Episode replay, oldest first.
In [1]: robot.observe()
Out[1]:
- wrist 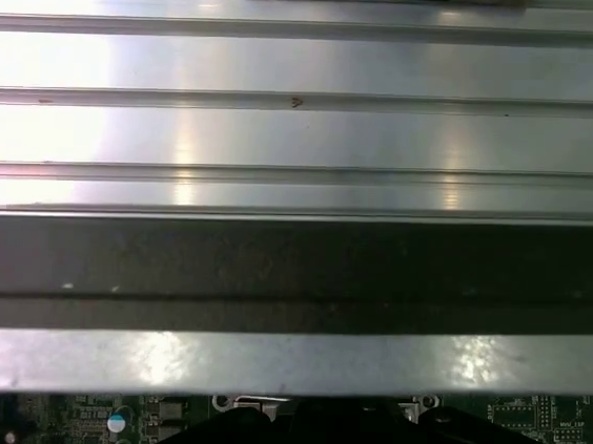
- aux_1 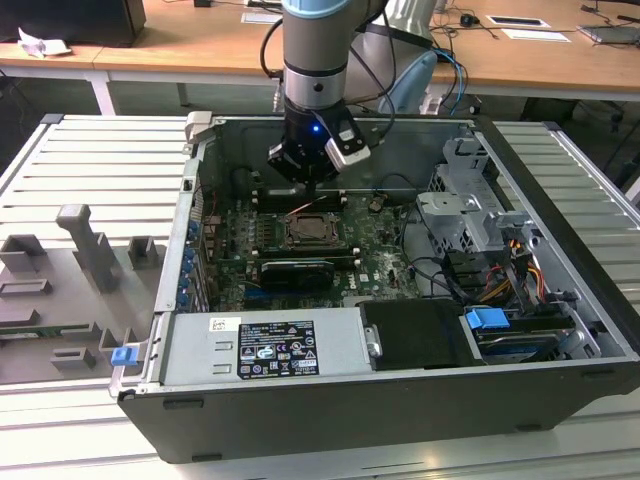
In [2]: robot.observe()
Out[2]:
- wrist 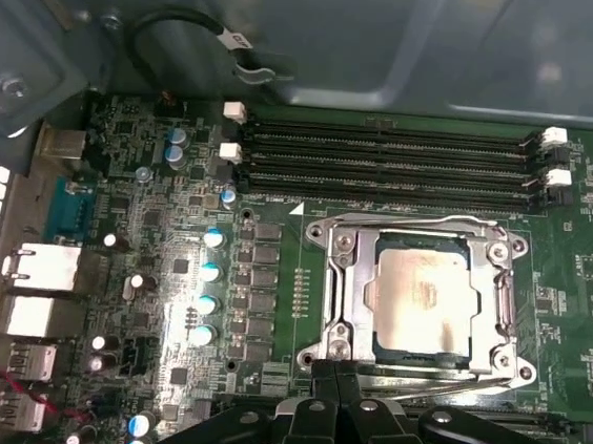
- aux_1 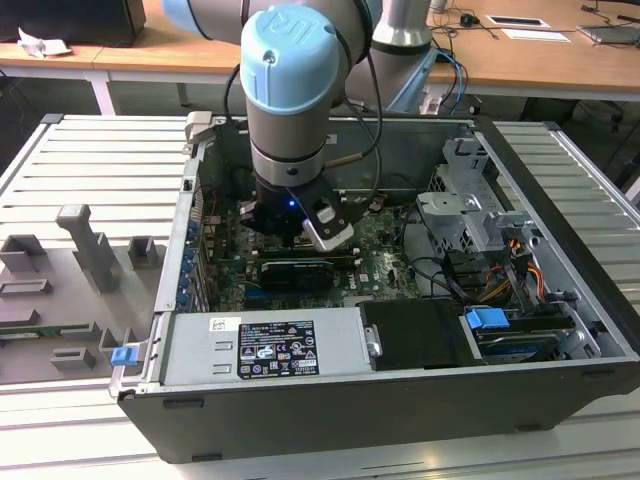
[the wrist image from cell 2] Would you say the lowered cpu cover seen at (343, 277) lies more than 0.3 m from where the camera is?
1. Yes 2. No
2.

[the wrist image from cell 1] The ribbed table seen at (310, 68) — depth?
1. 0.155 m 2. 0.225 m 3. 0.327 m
2.

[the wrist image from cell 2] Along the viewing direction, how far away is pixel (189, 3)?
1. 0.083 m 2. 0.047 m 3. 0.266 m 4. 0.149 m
4.

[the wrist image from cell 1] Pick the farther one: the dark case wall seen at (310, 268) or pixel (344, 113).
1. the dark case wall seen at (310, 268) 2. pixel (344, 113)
2.

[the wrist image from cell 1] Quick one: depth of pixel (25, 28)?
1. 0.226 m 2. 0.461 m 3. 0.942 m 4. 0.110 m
1.

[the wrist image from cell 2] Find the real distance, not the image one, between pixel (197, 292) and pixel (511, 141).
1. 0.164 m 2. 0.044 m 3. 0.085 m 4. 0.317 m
1.

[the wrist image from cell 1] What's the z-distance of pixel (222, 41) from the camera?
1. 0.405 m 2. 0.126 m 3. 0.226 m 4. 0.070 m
3.

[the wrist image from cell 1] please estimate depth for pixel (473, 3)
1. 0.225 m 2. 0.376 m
1.

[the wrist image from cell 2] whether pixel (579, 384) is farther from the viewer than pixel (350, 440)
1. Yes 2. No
1.

